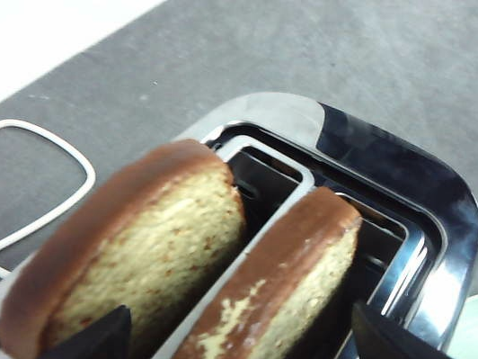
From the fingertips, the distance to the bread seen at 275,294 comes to 0.013 m.
